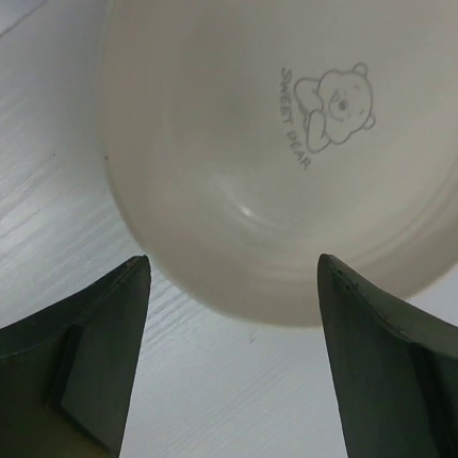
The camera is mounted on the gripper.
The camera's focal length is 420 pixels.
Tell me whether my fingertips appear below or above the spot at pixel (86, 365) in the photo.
above

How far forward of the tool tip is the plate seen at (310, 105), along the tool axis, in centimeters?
8.4 centimeters

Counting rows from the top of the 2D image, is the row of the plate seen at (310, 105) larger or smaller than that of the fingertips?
smaller

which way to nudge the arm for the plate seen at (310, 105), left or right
right

